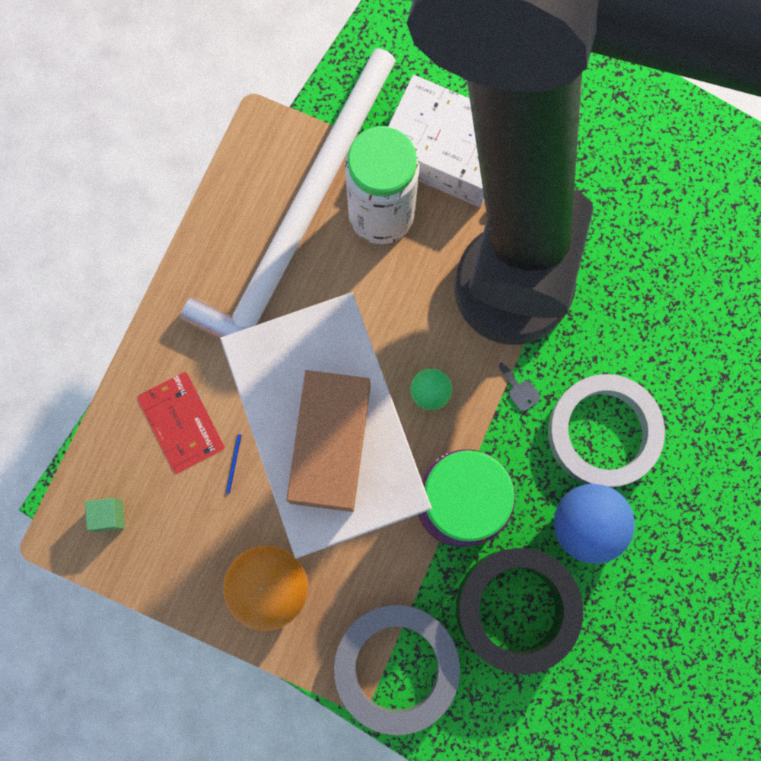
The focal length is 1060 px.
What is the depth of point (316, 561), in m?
1.000
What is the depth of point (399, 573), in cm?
99.9
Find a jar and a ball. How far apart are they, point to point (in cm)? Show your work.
Jar: at (381, 184), depth ≈ 91.0 cm
Ball: at (593, 523), depth ≈ 93.6 cm
Offset across the image ≈ 35.0 cm
Depth offset = 93.6 - 91.0 = 2.6 cm
Straight-line distance = √(offset across the image² + depth offset²) = √(35.0² + 2.6²) = 35.1 cm
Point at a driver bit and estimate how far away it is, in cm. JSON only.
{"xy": [234, 463], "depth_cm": 101.3}
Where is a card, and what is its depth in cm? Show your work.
Position in the image: (180, 422)
Edge pixels: (160, 383), (200, 461)
Size in the image = √((200 - 160)² + (461 - 383)²) = 88 px
Actual size ≈ 8.6 cm
Depth = focal length · actual size / size in the image = 1060 · 8.6 / 88 = 103.6 cm
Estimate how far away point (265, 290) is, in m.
1.022
